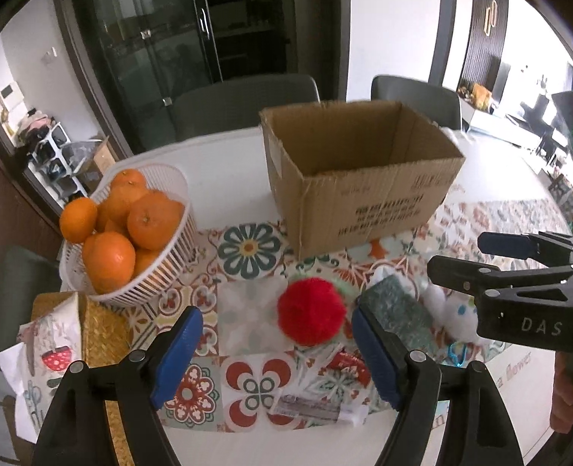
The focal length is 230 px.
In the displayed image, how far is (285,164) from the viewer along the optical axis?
217 millimetres

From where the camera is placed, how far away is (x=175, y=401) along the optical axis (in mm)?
210

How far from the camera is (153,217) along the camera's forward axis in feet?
0.773

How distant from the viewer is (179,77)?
1.064 meters

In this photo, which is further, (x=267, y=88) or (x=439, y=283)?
(x=267, y=88)

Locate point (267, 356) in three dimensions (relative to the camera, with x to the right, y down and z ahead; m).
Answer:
(-0.021, 0.145, 0.248)

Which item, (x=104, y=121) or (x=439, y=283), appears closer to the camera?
(x=439, y=283)

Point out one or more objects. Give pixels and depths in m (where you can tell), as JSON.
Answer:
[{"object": "pouch", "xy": [52, 354]}, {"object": "fuzzy red pompom", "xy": [310, 310], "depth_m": 0.216}, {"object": "grey-green knitted glove", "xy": [395, 313], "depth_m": 0.248}, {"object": "open cardboard box", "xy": [360, 179], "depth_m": 0.205}, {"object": "white plush toy", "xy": [450, 313], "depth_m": 0.228}]

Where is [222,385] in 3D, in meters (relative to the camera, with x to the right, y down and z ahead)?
(-0.075, 0.179, 0.227)

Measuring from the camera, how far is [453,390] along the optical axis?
0.053 metres

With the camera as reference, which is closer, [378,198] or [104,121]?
[378,198]

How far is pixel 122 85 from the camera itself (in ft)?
3.188

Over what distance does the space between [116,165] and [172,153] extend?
19.8cm

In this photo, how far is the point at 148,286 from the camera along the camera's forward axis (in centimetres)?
25.9

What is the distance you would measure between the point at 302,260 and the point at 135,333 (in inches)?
10.42

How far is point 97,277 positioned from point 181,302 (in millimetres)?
124

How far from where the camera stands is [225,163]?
0.454 m

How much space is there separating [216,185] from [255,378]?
32.9cm
